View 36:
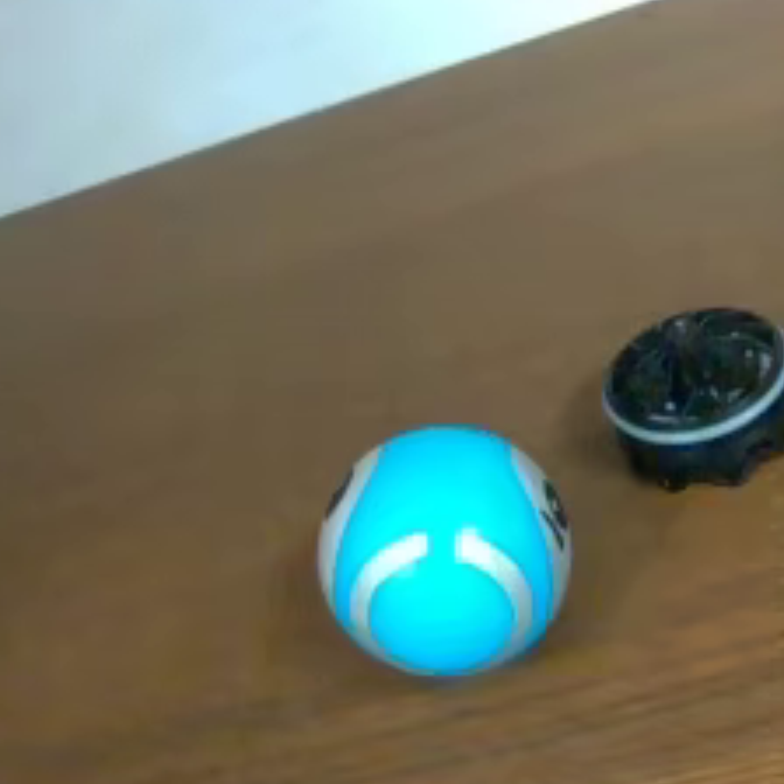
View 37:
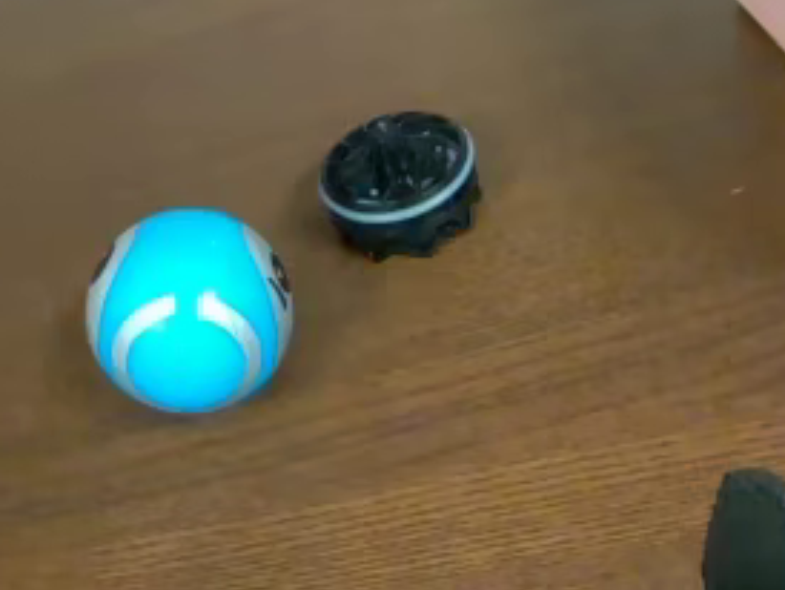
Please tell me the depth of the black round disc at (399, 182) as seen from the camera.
Approximately 30.4 cm

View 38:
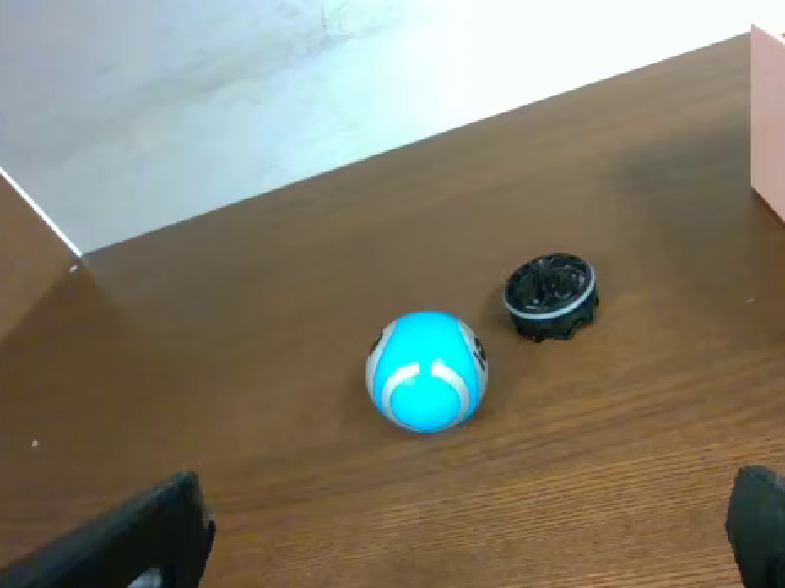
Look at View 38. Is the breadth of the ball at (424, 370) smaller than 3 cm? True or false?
False

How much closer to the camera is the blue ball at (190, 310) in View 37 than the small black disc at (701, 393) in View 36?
5.4 cm

